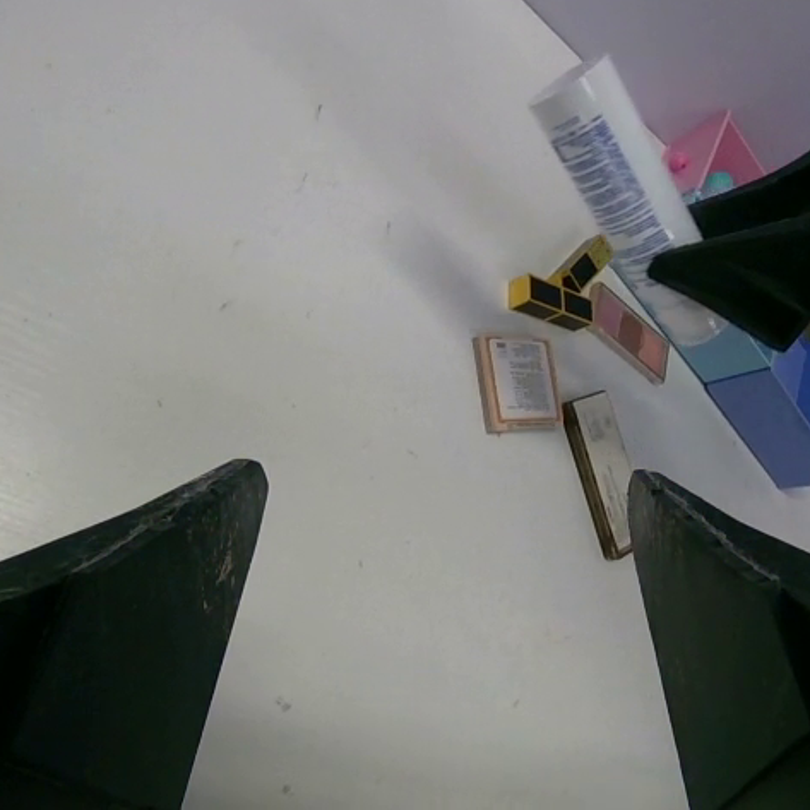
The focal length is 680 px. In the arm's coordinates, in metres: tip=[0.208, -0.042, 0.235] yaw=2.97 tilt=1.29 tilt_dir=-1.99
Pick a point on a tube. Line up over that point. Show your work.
Tube: at (584, 112)
Going straight down, the gripper lands at: (140, 552)
Error right in the image ~ 0.116 m
Error up in the image ~ 0.200 m
Image right, in the arm's axes = (cos(yaw), sin(yaw)) = (cos(2.97), sin(2.97)) = (-0.985, 0.171)
Image up, in the arm's axes = (-sin(yaw), cos(yaw)) = (-0.171, -0.985)
Move = error right * image right + error up * image up = 0.116 * (-0.985, 0.171) + 0.200 * (-0.171, -0.985) = (-0.148, -0.177) m
New position = tip + move = (0.208, -0.042) + (-0.148, -0.177) = (0.060, -0.219) m
Distance to move = sqrt((-0.148)**2 + (-0.177)**2) = 0.231 m
Lined up before the move (within 0.02 m)? 0.231 >= 0.02, so no
